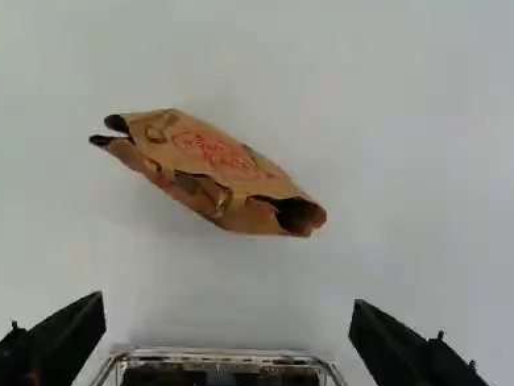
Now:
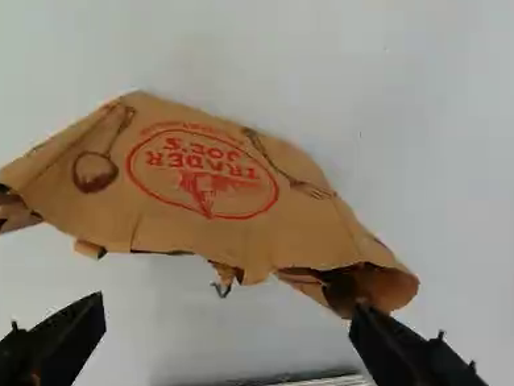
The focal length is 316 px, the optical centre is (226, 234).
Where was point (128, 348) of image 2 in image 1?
[123, 296]
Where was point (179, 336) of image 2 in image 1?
[166, 292]
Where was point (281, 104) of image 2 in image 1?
[268, 135]
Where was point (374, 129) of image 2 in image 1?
[327, 162]
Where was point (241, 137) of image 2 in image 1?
[240, 148]
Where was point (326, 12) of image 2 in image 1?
[303, 86]
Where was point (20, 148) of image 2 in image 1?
[88, 129]
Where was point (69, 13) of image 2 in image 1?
[146, 54]
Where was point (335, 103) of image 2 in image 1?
[303, 140]
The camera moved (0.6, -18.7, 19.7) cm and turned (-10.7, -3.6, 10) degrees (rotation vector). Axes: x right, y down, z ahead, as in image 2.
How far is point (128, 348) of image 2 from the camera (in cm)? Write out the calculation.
Match in image 1: (123, 296)
Lens distortion: small
Corrected for the turn = (123, 296) rotated by (10.7, 3.6, -10) degrees = (153, 250)
Disparity in y = 250 - 348 = -98 px
Pixels from centre = 250 - 234 = 16 px
Depth = (focal length · move down - pixels from centre · move ahead) / disparity = (316 · (-18.7) - 16 · 19.7) / (-98) = (-5909.2 - 315.2) / (-98) = -6224.4 / (-98) = 63.5 cm
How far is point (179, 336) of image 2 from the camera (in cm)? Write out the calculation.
Match in image 1: (166, 292)
Lens distortion: small
Corrected for the turn = (166, 292) rotated by (10.7, 3.6, -10) degrees = (193, 240)
Disparity in y = 240 - 336 = -96 px
Pixels from centre = 240 - 234 = 6 px
Depth = (focal length · move down - pixels from centre · move ahead) / disparity = (316 · (-18.7) - 6 · 19.7) / (-96) = (-5909.2 - 118.2) / (-96) = -6027.4 / (-96) = 62.8 cm
